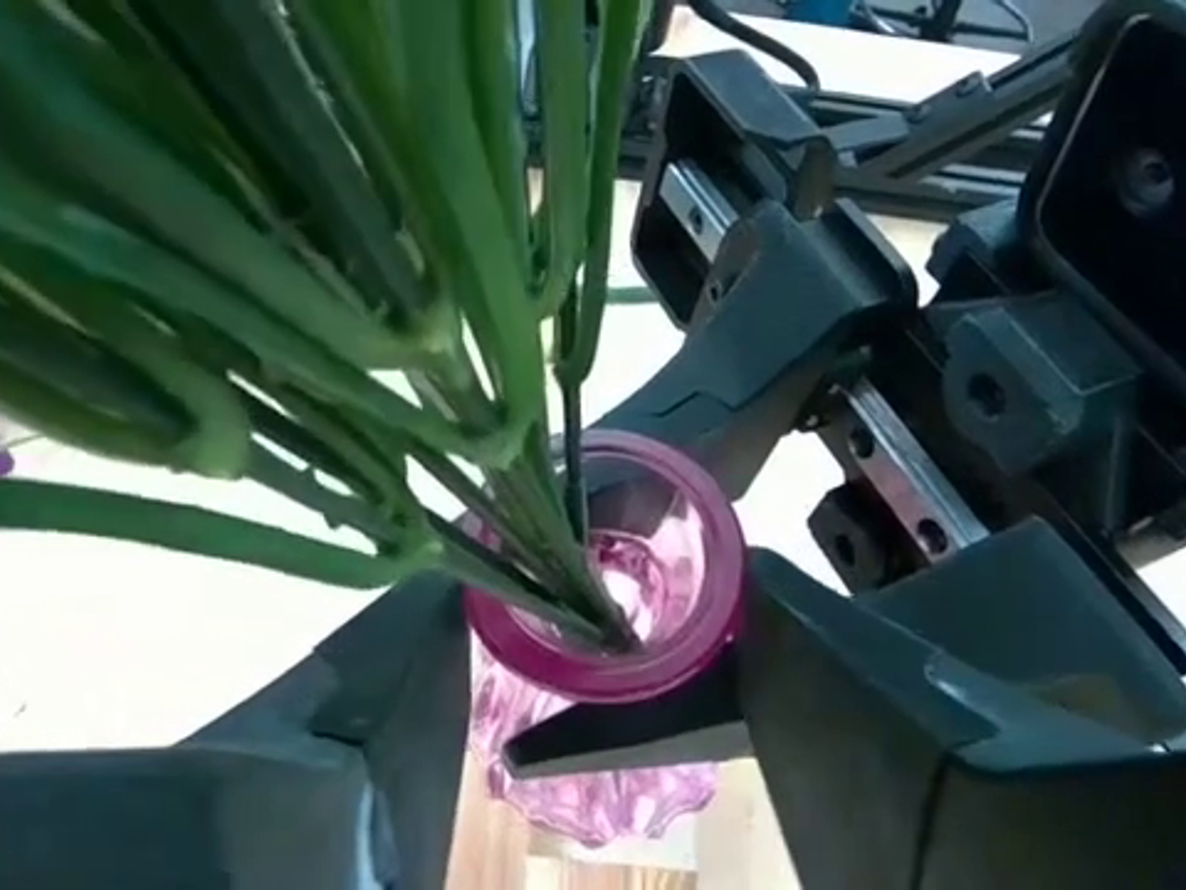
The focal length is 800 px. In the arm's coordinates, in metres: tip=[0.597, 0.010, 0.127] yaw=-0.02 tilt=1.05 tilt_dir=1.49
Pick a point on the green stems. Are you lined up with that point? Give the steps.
Green stems: at (522, 372)
Going straight down, the gripper lands at: (520, 838)
Offset right in the picture ~ -0.016 m
Offset up in the picture ~ -0.001 m
Picture right, in the arm's axes = (cos(yaw), sin(yaw)) = (cos(-0.02), sin(-0.02)) = (1.000, -0.020)
Picture up, in the arm's axes = (-sin(yaw), cos(yaw)) = (0.020, 1.000)
Move = offset right * picture right + offset up * picture up = -0.016 * (1.000, -0.020) + (-0.001) * (0.020, 1.000) = (-0.016, -0.001) m
New position = tip + move = (0.597, 0.010) + (-0.016, -0.001) = (0.581, 0.009) m
Distance to move = sqrt((-0.016)**2 + (-0.001)**2) = 0.016 m
Lined up (within 0.02 m)? 0.016 < 0.02, so yes
